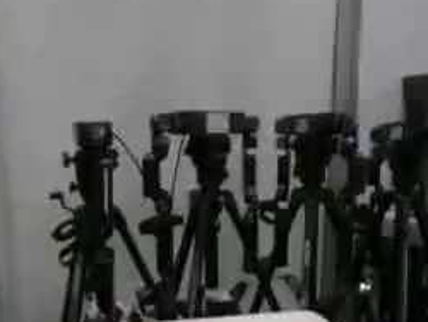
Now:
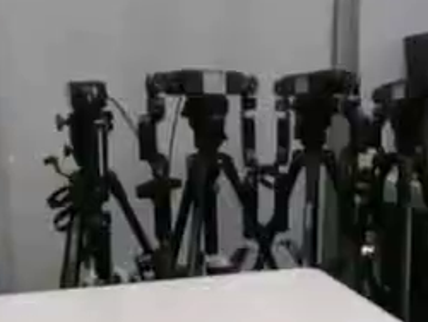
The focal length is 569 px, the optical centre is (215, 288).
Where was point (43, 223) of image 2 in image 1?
[48, 253]
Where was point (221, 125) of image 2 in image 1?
[223, 163]
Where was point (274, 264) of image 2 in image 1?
[273, 298]
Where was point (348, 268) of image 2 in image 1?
[346, 303]
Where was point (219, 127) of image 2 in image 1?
[221, 165]
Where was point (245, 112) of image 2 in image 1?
[247, 150]
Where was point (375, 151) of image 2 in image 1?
[374, 189]
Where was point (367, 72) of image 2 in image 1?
[365, 113]
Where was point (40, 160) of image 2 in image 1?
[46, 195]
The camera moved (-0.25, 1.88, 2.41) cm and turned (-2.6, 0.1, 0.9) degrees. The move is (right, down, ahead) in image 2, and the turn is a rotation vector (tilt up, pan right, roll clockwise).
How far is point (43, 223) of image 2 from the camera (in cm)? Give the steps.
Same point in image 1: (48, 253)
Lens distortion: small
Without the rotation = (48, 253) rotated by (2.6, -0.1, -0.9) degrees = (46, 230)
Disparity in y = 230 − 223 = 7 px, too small to triangulate
Estimated depth ≈ 159.4 cm
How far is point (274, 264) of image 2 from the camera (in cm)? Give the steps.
Same point in image 1: (273, 298)
Lens distortion: small
Without the rotation = (273, 298) rotated by (2.6, -0.1, -0.9) degrees = (272, 271)
Disparity in y = 271 − 264 = 7 px, too small to triangulate
Estimated depth ≈ 137.9 cm
